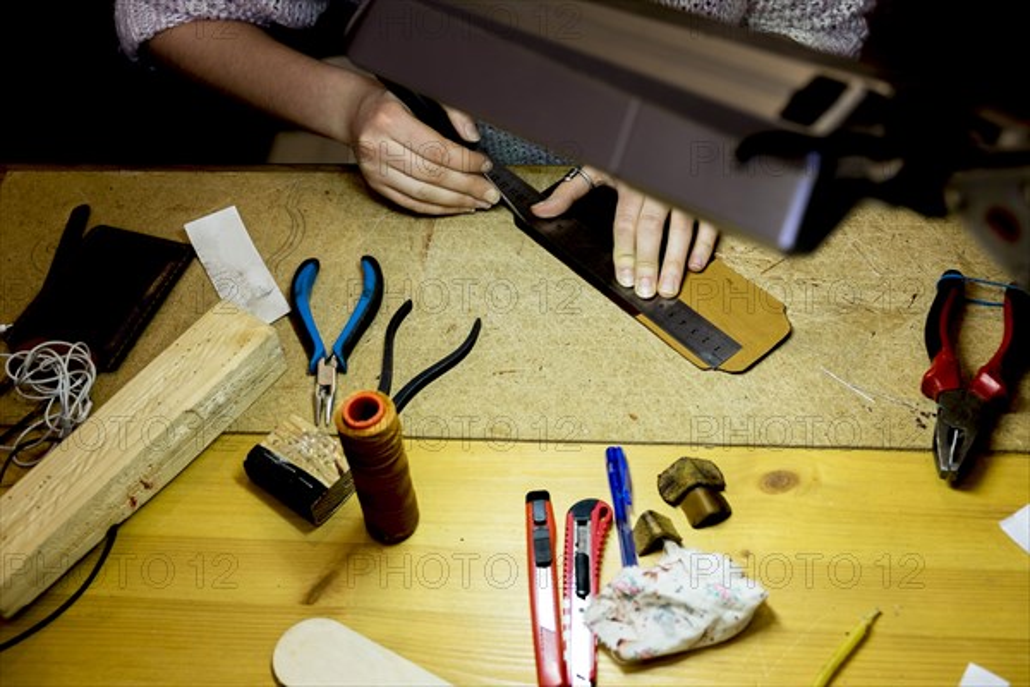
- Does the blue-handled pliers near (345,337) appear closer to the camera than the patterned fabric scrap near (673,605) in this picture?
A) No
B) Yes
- A) No
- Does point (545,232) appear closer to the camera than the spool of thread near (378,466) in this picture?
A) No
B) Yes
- A) No
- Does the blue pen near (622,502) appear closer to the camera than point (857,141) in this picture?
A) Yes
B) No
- B) No
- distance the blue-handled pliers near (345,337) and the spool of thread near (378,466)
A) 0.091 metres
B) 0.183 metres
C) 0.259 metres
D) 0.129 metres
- B) 0.183 metres
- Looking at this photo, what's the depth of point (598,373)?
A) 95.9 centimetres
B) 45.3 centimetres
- A) 95.9 centimetres
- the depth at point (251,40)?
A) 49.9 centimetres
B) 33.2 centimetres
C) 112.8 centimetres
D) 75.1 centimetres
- C) 112.8 centimetres
